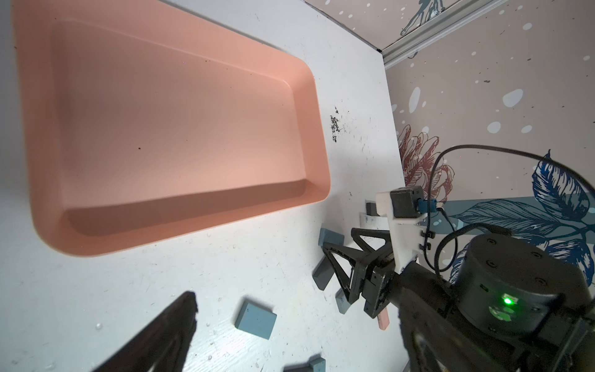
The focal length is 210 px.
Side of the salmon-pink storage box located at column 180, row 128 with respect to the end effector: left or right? Left.
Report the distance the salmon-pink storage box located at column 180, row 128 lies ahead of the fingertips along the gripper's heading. 14.9 centimeters.
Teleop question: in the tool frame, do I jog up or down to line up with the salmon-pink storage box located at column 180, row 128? Up.
